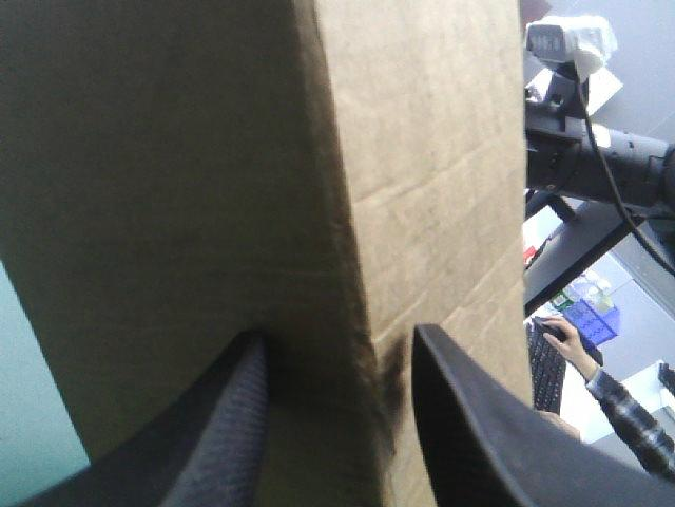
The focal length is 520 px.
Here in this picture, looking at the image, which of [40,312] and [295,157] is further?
[40,312]

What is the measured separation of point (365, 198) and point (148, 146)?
0.049 m

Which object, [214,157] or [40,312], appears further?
[40,312]

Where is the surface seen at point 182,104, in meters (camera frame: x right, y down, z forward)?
(-0.031, -0.025, 0.107)

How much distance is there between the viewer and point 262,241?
0.357 ft

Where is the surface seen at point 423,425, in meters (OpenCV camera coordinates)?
(0.019, 0.041, 0.108)

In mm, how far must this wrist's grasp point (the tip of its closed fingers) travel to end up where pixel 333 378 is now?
7

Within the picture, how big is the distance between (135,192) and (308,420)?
66 millimetres

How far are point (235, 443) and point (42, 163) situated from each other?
0.090 metres

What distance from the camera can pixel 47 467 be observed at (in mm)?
422

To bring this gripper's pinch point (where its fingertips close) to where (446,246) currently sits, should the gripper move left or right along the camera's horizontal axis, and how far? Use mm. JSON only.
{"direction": "right", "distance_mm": 31}

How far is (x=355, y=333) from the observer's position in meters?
0.107

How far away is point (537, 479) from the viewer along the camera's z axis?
0.062 meters

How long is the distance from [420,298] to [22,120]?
109mm

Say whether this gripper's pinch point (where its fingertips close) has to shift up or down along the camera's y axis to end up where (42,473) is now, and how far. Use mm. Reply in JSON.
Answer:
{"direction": "down", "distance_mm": 164}

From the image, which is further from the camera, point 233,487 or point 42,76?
point 42,76

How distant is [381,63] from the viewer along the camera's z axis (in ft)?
0.368

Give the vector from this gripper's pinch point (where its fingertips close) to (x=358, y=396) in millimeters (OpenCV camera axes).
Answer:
(4, 5, -8)

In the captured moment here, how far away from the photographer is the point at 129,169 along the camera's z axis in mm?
120

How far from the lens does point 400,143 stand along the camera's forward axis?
0.121 meters

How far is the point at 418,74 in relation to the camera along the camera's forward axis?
13.0cm

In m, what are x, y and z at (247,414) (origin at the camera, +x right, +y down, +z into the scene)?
(-0.016, 0.035, 0.097)

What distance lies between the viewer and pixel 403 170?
0.402ft

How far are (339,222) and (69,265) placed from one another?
0.084 metres

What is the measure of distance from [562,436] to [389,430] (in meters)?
0.051
